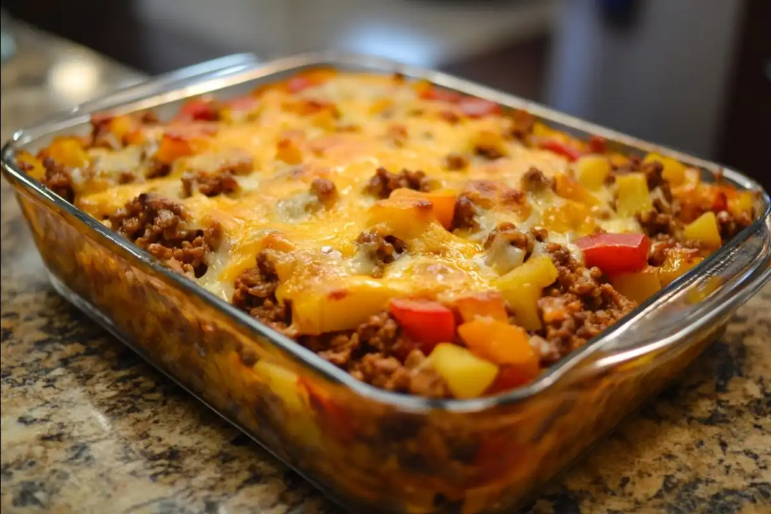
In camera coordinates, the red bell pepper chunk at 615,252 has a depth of four hundred thirteen millimetres.
